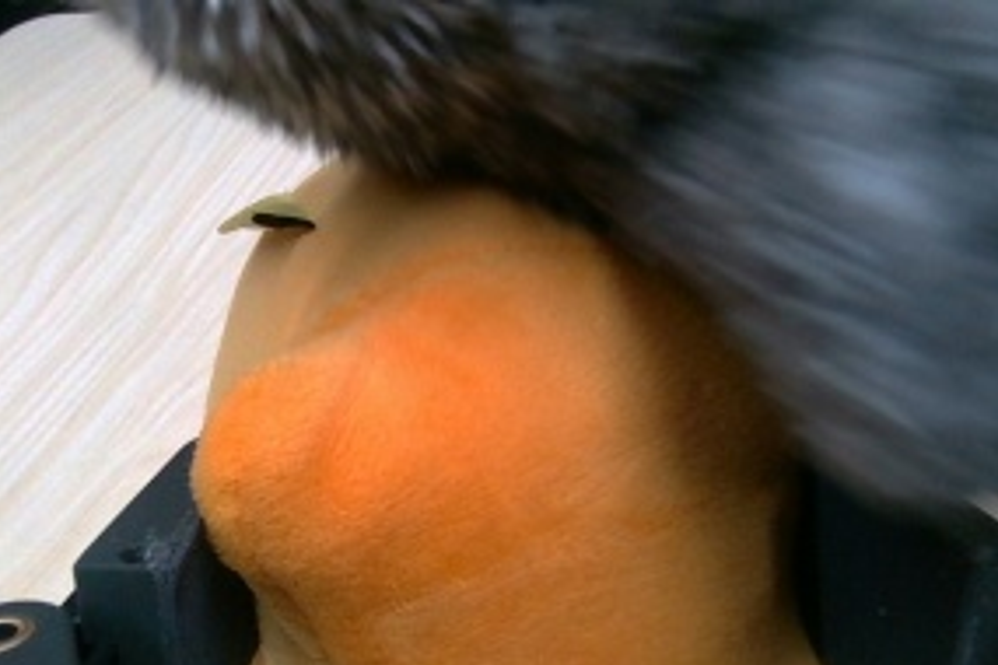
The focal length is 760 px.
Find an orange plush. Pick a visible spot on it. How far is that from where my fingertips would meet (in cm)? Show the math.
Where the fingertips would meet: at (523, 470), depth ≈ 11.4 cm
Orange plush: at (499, 456), depth ≈ 6.9 cm
Forward = object depth - fingertip depth = 6.9 - 11.4 = -4.5 cm
Right of the fingertips ≈ -0.6 cm
Down from the fingertips ≈ -0.4 cm
Distance = √(forward² + right² + down²) = √((-4.5)² + (-0.6)² + (-0.4)²) = 4.6 cm
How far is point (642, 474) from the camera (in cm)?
6.7
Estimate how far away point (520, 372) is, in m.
0.076
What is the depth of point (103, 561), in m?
0.068
